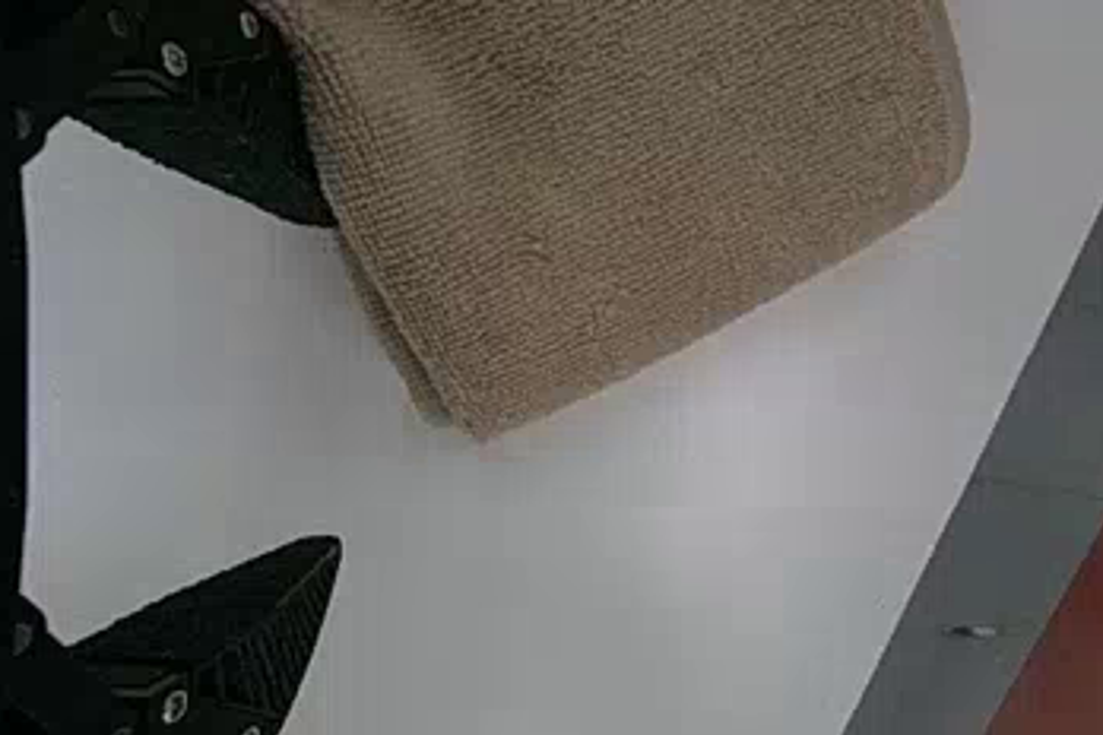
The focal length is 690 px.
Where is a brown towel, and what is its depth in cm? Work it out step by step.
Location: (603, 163)
Edges: (337, 218), (908, 218)
Size in pixels = 908 - 337 = 571 px
Actual size: about 16.4 cm
Distance = focal length * actual size / size in pixels = 690 * 16.4 / 571 = 19.8 cm
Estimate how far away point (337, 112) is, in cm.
15.7
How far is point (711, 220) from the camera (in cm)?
19.3
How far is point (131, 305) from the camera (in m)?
0.194
